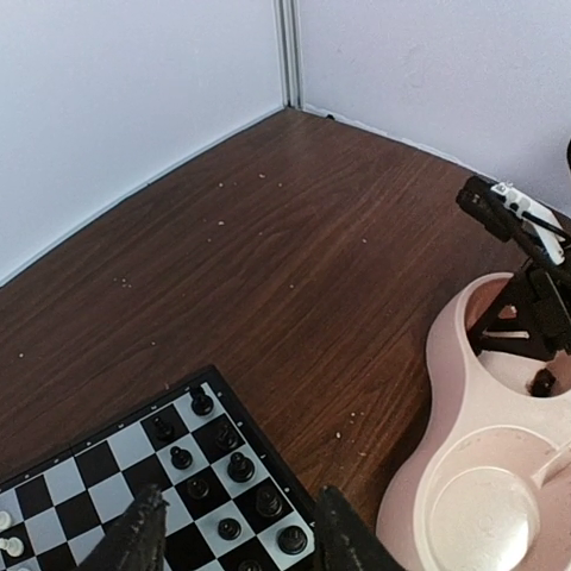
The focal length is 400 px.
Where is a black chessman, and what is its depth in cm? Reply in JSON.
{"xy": [200, 401], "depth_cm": 30.4}
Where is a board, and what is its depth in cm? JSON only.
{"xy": [66, 500], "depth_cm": 26.7}
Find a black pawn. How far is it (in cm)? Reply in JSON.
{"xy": [293, 540], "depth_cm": 22.9}
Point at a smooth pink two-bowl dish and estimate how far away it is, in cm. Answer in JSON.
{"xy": [494, 493], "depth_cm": 23.2}
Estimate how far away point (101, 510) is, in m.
0.260
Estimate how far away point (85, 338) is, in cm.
39.3
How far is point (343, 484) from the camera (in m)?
0.269
